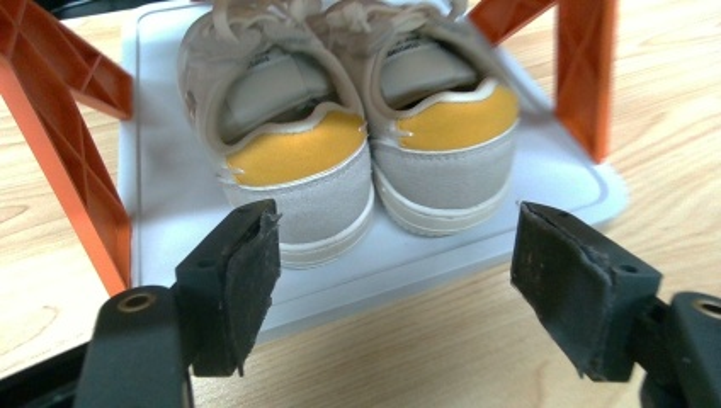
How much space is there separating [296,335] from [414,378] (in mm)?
51

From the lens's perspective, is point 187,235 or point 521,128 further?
point 521,128

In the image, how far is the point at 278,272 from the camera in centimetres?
10.2

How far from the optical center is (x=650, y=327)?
67 mm

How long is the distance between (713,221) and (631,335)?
177mm

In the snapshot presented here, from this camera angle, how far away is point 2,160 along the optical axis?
202 mm

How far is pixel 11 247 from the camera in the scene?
0.174 metres

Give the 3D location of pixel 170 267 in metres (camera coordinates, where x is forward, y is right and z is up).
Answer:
(0.163, -0.084, -0.028)

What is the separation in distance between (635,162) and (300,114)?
7.60 inches

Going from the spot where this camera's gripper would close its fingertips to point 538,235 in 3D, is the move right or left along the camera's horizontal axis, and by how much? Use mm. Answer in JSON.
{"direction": "right", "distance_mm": 34}

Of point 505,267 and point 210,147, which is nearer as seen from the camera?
point 210,147

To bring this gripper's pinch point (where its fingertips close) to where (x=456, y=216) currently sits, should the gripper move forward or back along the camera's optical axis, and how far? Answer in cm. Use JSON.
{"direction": "forward", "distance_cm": 4.0}

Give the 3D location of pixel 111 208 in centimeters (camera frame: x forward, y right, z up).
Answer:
(16.2, -11.0, -0.2)

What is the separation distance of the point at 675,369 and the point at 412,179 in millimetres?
97

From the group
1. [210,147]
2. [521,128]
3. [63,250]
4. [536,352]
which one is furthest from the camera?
[521,128]

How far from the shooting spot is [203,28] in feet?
0.531

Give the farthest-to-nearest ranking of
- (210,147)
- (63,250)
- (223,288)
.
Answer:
(63,250), (210,147), (223,288)

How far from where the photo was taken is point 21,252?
0.173 metres

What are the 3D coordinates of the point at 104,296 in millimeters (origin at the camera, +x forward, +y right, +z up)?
(162, -114, -41)

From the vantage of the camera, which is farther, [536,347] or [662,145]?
[662,145]

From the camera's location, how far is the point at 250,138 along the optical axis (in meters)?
0.121

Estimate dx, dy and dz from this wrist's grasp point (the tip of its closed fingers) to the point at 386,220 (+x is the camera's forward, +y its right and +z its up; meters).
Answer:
(0.063, 0.003, 0.000)

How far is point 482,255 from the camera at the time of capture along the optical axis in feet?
0.547

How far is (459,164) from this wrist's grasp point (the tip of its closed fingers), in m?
0.040

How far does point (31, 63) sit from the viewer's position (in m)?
0.130

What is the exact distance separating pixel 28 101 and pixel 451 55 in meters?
0.152
